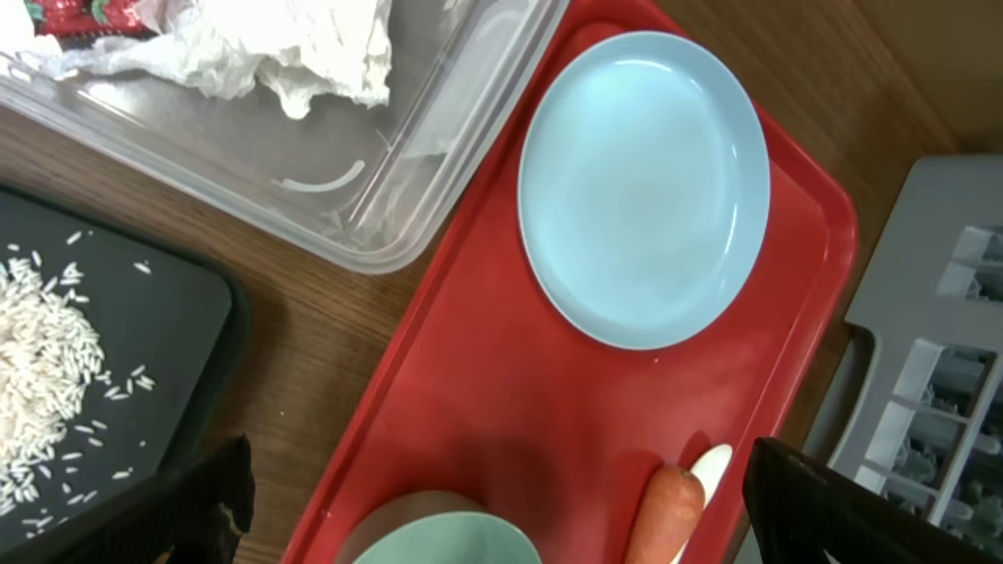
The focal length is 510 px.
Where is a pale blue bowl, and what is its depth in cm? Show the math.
Location: (646, 166)
Endpoints: (644, 33), (644, 348)
Span in pixels = 348 - 33 = 315 px
Actual span: about 18.8 cm
Depth = focal length * actual span / span in pixels = 510 * 18.8 / 315 = 30.4 cm
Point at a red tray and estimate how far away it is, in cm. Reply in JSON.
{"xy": [517, 415], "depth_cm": 30.5}
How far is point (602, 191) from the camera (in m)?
0.307
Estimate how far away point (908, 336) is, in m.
0.380
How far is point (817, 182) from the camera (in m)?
0.372
